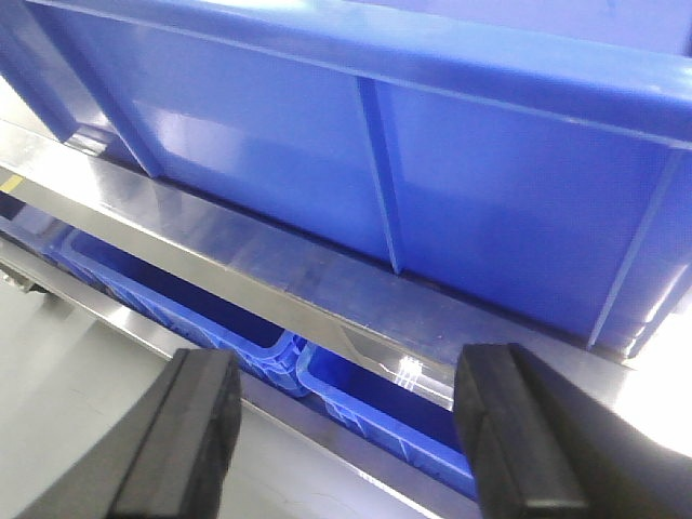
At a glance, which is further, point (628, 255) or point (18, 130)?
point (18, 130)

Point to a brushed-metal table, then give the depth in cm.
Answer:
[226, 237], 33.4 cm

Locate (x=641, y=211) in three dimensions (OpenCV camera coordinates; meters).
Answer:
(0.099, -0.013, 0.184)

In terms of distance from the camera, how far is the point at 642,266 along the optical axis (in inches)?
8.07

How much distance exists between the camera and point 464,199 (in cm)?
22.8

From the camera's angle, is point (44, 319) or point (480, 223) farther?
point (44, 319)

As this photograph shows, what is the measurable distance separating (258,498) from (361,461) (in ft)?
1.745

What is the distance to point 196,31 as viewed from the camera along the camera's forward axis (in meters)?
0.219

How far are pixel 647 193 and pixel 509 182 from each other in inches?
1.83

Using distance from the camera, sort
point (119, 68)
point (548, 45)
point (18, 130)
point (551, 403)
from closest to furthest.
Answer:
point (551, 403), point (548, 45), point (119, 68), point (18, 130)

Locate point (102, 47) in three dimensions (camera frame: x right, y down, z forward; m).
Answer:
(-0.134, -0.109, 0.292)

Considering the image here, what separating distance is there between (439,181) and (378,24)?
0.243 ft

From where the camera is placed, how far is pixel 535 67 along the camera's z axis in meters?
0.151

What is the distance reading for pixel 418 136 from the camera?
213 millimetres

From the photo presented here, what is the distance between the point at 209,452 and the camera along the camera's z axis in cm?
9.2

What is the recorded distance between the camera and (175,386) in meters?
0.101

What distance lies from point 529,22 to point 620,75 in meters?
0.317

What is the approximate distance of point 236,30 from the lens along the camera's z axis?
20.4 centimetres
